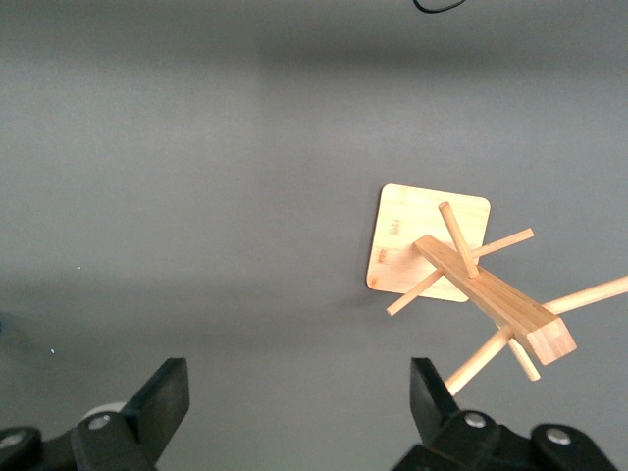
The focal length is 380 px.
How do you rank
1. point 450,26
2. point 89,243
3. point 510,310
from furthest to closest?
1. point 89,243
2. point 450,26
3. point 510,310

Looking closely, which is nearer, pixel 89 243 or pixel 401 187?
pixel 401 187

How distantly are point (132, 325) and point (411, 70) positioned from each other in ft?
1.899

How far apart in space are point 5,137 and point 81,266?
0.724 feet

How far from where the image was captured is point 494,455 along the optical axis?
0.311 feet

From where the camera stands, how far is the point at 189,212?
57.8cm

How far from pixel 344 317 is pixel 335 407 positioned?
0.516 feet

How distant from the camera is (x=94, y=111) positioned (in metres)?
0.558

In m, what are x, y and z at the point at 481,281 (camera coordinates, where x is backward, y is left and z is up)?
(-0.340, -0.148, -0.040)

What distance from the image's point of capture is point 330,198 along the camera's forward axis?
56.9cm

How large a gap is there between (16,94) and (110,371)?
1.475ft

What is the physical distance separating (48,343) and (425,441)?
68.9 centimetres

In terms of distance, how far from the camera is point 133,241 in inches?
23.12

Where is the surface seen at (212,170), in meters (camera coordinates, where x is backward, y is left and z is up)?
(-0.567, 0.156, 0.100)

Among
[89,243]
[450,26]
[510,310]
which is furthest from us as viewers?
[89,243]

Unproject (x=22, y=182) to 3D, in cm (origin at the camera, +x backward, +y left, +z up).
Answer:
(-57.7, 45.3, 8.4)

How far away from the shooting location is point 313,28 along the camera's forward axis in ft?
1.744

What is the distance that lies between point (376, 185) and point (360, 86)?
14.3 cm

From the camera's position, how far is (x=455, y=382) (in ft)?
0.853

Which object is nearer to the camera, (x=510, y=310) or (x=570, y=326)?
(x=510, y=310)

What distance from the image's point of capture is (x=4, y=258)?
0.596 metres

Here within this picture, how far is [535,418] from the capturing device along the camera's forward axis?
0.617 meters

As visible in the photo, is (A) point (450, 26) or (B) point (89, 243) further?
(B) point (89, 243)
